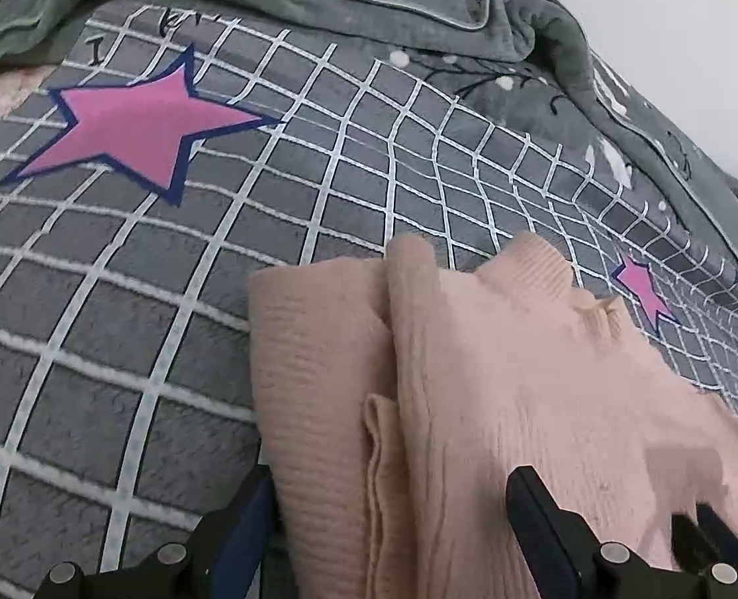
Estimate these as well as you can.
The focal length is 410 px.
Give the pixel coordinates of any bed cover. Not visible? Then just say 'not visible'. (71,338)
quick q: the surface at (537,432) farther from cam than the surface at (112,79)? nope
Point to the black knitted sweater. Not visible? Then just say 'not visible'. not visible
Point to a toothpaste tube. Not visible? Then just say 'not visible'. not visible
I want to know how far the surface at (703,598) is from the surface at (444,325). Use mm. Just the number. 114
